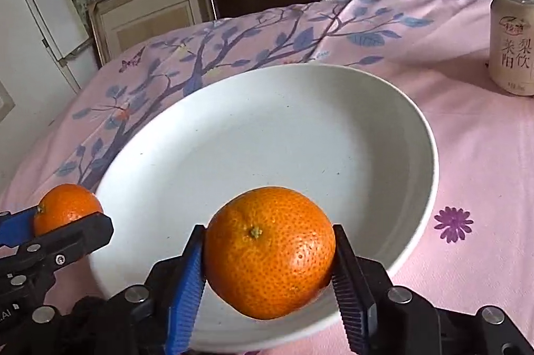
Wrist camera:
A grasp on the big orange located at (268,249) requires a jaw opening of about 4.4 cm.
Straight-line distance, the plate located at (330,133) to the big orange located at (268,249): 17.6 cm.
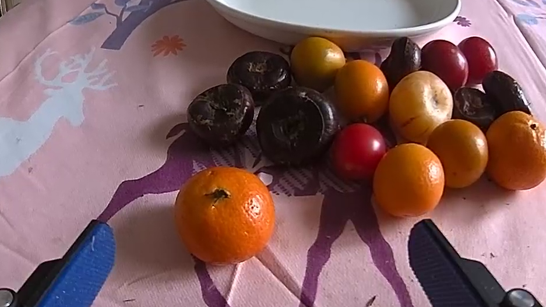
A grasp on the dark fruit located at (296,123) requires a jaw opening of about 4.1 cm.
